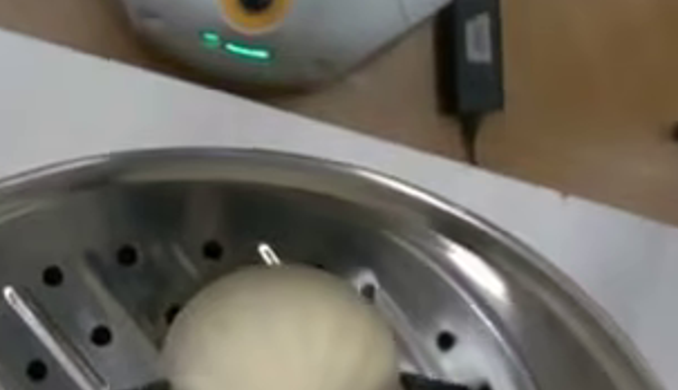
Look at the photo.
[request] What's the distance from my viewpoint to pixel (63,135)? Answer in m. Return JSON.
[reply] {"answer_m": 0.37}
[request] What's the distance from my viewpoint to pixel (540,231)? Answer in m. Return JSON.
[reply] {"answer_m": 0.44}
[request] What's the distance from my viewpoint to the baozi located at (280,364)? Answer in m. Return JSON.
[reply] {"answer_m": 0.22}
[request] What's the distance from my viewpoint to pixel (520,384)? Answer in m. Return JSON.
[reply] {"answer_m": 0.27}
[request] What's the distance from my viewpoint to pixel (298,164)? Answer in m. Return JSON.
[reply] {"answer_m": 0.18}
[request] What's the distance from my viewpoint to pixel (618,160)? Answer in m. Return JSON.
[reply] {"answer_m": 1.32}
